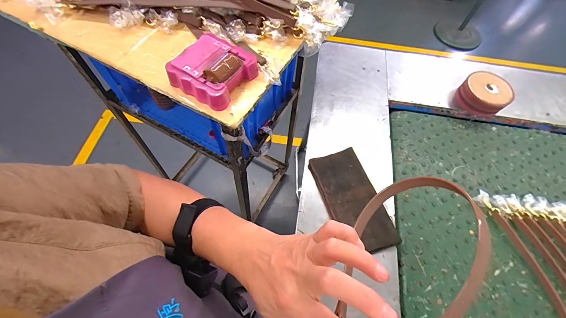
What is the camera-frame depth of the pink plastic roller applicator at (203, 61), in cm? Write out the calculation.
Edge pixels: (165, 65), (229, 103)
True size across the view ~ 12.3 cm
Apparent size = sqrt((229 - 165)**2 + (103 - 65)**2) = 74 px
Focal length ~ 260 px
Depth = focal length * true size / apparent size = 260 * 12.3 / 74 = 43.2 cm
